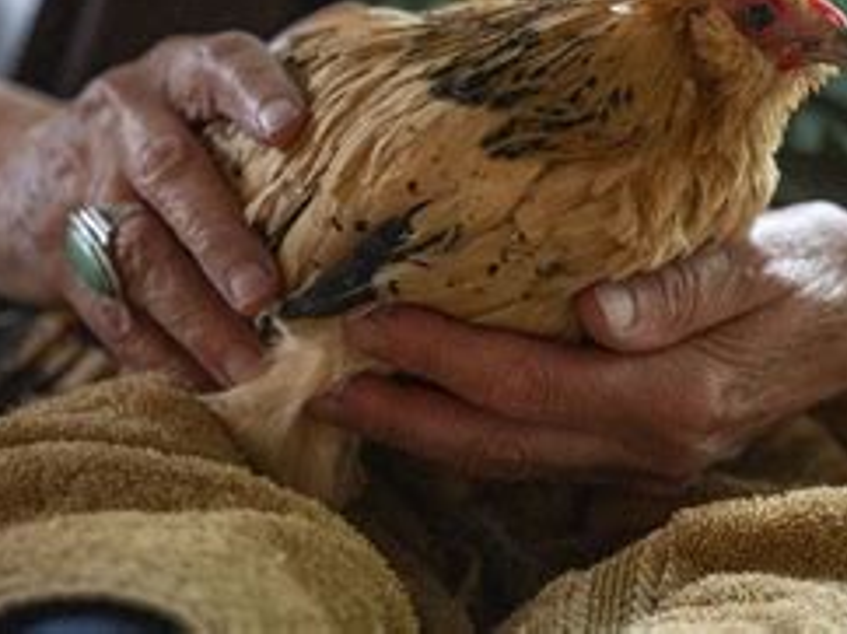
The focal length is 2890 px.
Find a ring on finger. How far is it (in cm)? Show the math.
Location: (96, 246)
Edges: (96, 204), (96, 292)
Size in the image = 292 − 204 = 88 px
True size ≈ 2.9 cm
Distance = focal length × true size / size in the image = 2890 × 2.9 / 88 = 95.2 cm
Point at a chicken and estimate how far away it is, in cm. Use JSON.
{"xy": [505, 159], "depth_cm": 85.3}
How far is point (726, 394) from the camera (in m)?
0.924
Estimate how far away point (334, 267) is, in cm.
87.0
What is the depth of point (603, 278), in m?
0.872
